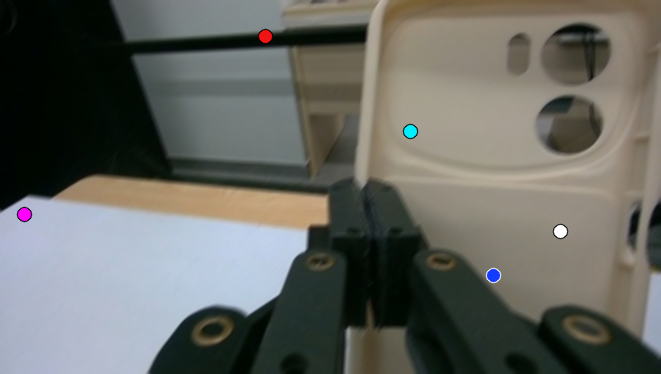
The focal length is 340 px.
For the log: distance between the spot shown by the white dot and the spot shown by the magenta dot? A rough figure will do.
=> 25 inches
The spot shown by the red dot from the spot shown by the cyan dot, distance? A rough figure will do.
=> 38 inches
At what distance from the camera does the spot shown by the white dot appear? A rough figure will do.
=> 5 inches
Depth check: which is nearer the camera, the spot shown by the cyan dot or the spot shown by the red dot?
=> the spot shown by the cyan dot
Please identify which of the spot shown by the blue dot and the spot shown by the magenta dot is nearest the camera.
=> the spot shown by the blue dot
